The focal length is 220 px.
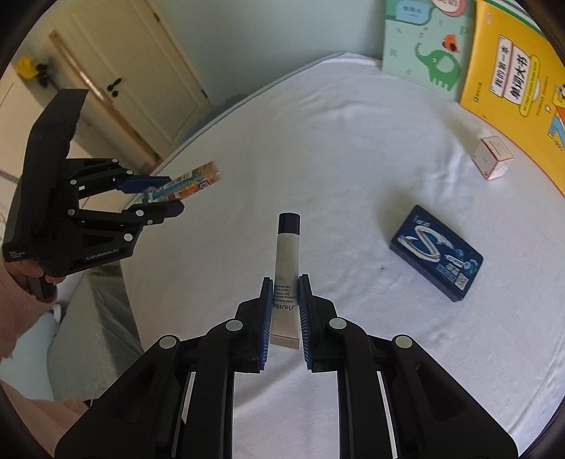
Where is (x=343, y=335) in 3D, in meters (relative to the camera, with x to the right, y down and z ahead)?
(0.021, 0.037, 0.070)

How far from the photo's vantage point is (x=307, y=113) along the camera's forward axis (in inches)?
12.29

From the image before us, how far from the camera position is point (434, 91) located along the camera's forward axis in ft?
0.89

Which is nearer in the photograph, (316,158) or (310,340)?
(310,340)

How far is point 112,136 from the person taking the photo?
1.31 metres

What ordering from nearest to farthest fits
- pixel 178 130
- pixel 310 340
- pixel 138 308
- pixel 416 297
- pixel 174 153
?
pixel 310 340 → pixel 416 297 → pixel 138 308 → pixel 174 153 → pixel 178 130

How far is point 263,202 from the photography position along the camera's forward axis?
0.26 meters

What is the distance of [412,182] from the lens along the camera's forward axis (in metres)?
0.21

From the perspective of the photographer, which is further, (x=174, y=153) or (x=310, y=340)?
(x=174, y=153)

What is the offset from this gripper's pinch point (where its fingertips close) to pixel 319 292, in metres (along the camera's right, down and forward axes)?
(0.030, 0.020, 0.064)

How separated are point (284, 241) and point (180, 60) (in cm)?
207.5

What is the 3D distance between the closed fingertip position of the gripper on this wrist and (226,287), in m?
0.11

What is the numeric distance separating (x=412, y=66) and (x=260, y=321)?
47.5 centimetres

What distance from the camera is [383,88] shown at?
301 mm

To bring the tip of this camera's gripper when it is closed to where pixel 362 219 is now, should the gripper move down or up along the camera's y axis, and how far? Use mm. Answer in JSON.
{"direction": "up", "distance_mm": 48}

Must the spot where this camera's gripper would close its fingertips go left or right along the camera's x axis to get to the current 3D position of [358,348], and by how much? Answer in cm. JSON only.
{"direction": "right", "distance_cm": 2.3}

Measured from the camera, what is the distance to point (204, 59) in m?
1.12

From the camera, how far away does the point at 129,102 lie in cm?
102.7

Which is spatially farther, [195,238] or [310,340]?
[195,238]

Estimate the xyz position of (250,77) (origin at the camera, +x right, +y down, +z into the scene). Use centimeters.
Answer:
(-18.0, -79.6, 90.9)

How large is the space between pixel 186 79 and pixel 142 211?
1979 millimetres

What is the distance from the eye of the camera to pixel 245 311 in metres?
0.09

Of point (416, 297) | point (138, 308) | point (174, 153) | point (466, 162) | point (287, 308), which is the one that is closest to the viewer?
point (287, 308)

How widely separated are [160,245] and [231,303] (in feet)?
0.49

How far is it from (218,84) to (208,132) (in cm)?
136.7

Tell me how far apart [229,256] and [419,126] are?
1.028 feet

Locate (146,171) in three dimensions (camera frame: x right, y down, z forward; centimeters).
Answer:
(-138.0, -59.5, 177.5)
